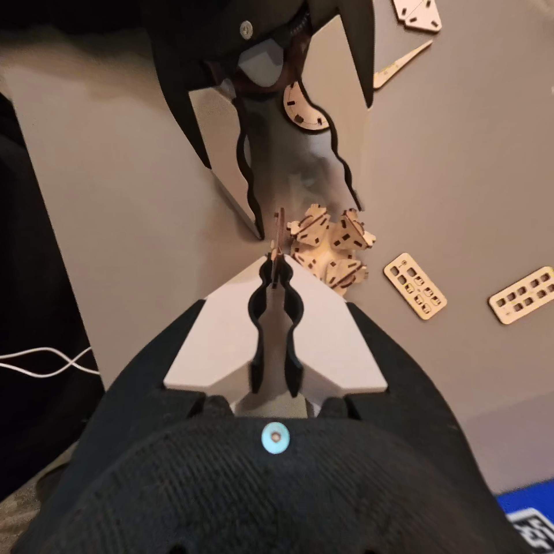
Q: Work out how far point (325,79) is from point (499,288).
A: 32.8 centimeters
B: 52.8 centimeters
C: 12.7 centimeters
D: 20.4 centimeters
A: D
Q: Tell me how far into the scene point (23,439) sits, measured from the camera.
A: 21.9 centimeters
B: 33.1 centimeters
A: A
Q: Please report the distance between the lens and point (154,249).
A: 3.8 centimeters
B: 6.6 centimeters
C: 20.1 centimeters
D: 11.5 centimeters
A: C
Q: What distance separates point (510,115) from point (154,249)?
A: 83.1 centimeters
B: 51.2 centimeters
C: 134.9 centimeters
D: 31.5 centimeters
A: D
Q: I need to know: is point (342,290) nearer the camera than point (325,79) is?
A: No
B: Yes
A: A
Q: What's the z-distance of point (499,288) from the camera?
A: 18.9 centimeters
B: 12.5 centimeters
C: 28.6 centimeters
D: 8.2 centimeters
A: A
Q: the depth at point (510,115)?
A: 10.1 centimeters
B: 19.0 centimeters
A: B
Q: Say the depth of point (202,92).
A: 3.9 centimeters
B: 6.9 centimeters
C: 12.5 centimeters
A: C
